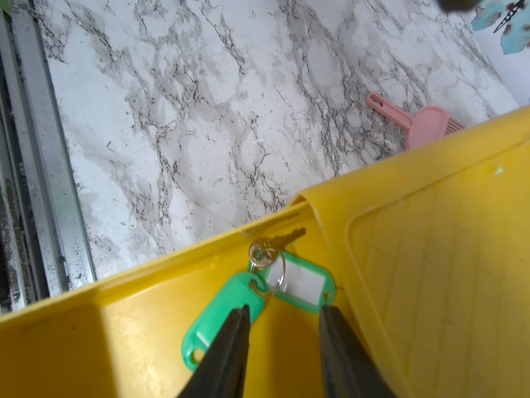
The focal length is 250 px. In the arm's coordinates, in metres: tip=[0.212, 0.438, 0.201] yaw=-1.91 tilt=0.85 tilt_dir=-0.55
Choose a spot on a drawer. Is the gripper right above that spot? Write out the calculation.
Drawer: pixel (113, 346)
Where the gripper would land: (269, 317)
Offset right in the image ≈ -0.070 m
Offset up in the image ≈ -0.013 m
Image right, in the arm's axes = (cos(yaw), sin(yaw)) = (cos(-1.91), sin(-1.91)) = (-0.333, -0.943)
Image up, in the arm's axes = (-sin(yaw), cos(yaw)) = (0.943, -0.333)
Move = offset right * image right + offset up * image up = -0.070 * (-0.333, -0.943) + (-0.013) * (0.943, -0.333) = (0.011, 0.070) m
New position = tip + move = (0.212, 0.438) + (0.011, 0.070) = (0.223, 0.508) m
Length of the move = sqrt(0.011^2 + 0.070^2) = 0.071 m
Lined up (within 0.02 m)? 0.071 >= 0.02, so no
